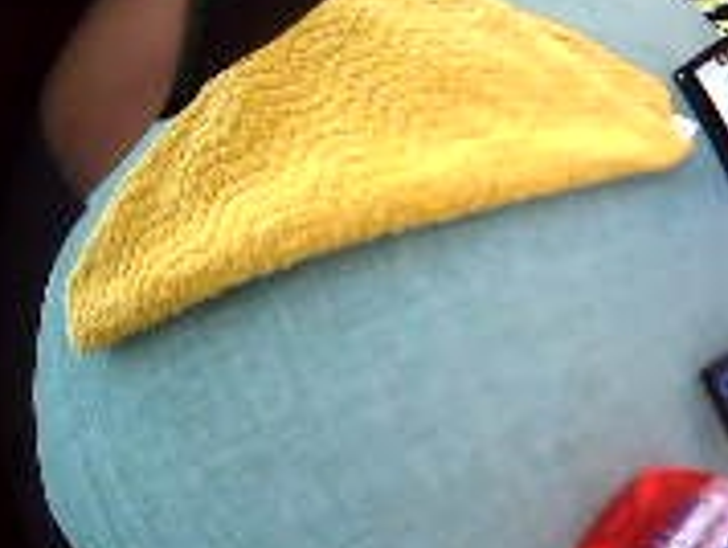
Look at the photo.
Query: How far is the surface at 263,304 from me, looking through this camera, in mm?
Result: ~143 millimetres.
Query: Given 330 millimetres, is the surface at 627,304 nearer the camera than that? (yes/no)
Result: Yes.
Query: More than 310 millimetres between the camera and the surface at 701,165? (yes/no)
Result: No.
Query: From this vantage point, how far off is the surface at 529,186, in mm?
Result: ~132 millimetres.
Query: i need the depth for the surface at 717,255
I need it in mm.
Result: ~137 millimetres.
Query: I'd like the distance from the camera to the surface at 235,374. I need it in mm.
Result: ~138 millimetres.
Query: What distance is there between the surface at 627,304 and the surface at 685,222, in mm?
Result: ~88 millimetres.
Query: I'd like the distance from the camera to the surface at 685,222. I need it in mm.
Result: ~144 millimetres.
